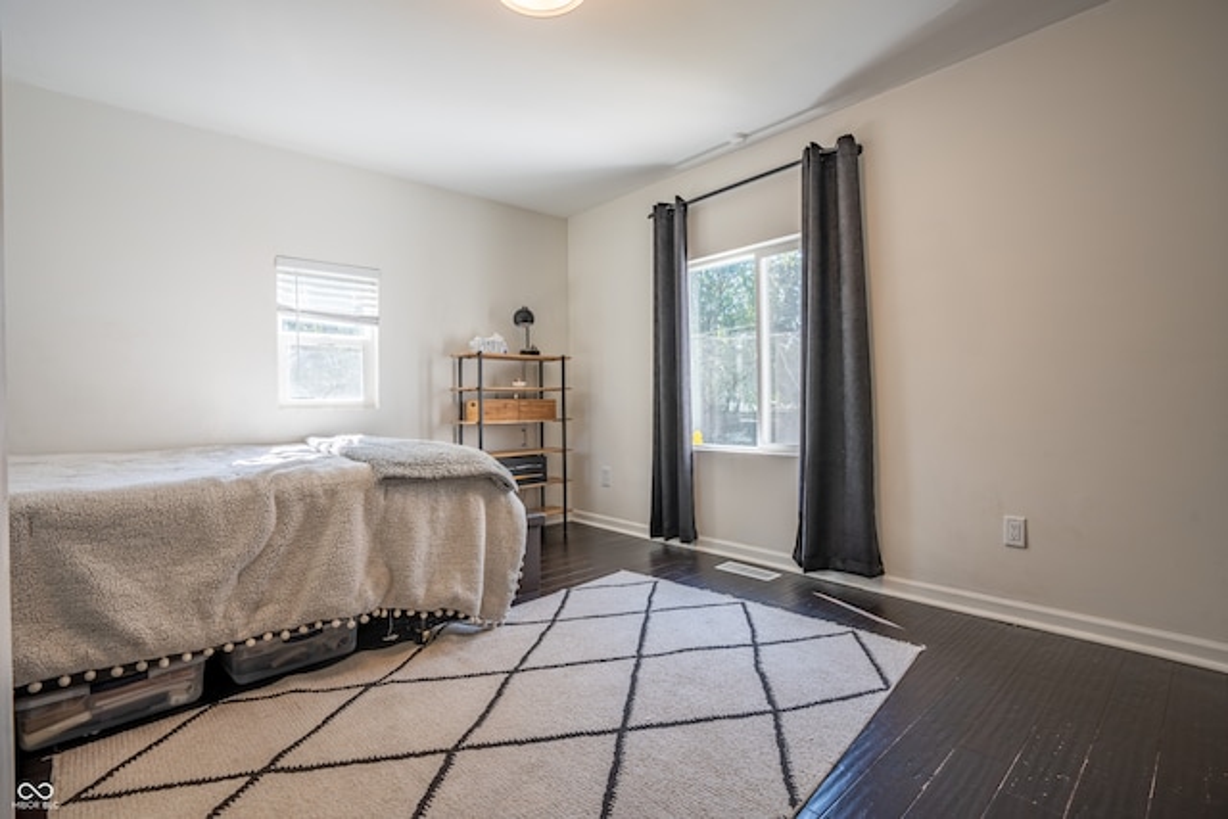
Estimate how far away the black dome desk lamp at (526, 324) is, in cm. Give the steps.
Opposite edges: (522, 306), (528, 354)
True size ≈ 34.3 cm
Apparent size = √((528 - 522)² + (354 - 306)²) = 48 px
Focal length ≈ 600 px
Depth = focal length × true size / apparent size = 600 × 34.3 / 48 = 428.8 cm
